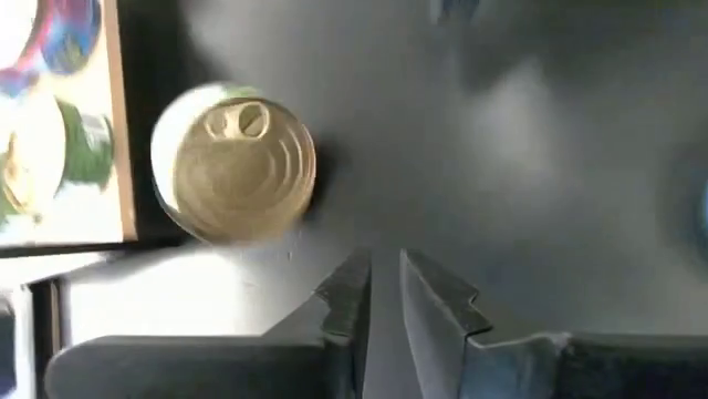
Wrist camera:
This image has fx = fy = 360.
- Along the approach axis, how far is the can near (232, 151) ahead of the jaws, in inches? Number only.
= 3.1
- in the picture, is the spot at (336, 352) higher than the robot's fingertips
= No.
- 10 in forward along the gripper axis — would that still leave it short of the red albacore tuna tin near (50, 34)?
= No.
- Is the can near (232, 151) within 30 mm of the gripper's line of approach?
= No.
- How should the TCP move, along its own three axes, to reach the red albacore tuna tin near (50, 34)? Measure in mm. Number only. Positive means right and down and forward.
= -225, -81, 176
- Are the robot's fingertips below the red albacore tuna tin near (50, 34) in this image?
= Yes.
